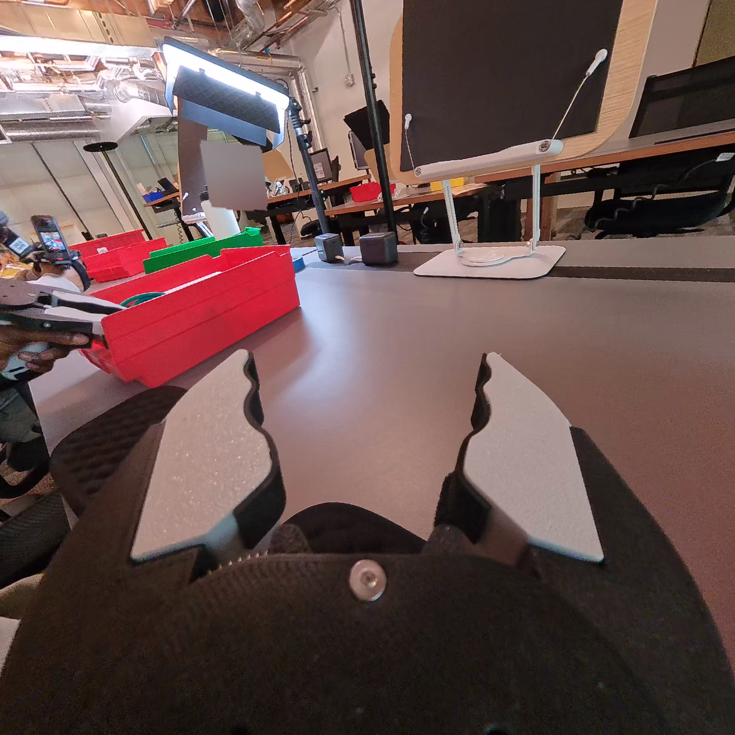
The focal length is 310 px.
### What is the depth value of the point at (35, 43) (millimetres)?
3060 mm

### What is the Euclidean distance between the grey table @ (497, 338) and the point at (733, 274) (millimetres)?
284 mm

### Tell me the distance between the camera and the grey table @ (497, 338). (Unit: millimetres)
337 mm

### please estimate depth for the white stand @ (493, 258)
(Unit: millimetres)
533 mm

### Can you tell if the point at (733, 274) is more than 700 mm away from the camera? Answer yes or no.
no

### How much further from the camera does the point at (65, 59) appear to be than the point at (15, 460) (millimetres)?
3254 mm

